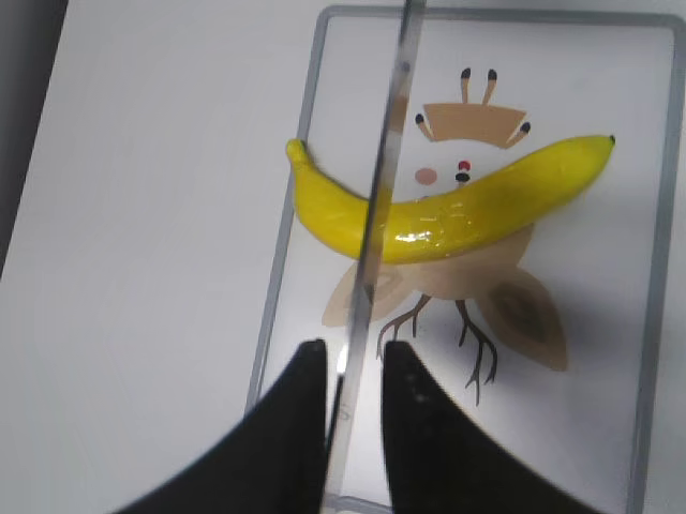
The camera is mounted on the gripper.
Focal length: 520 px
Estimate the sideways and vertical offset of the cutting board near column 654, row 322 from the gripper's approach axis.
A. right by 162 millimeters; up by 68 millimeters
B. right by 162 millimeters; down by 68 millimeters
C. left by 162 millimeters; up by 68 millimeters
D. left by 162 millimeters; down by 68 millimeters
B.
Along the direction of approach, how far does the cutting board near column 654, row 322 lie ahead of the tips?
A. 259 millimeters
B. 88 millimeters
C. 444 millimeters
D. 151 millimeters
D.
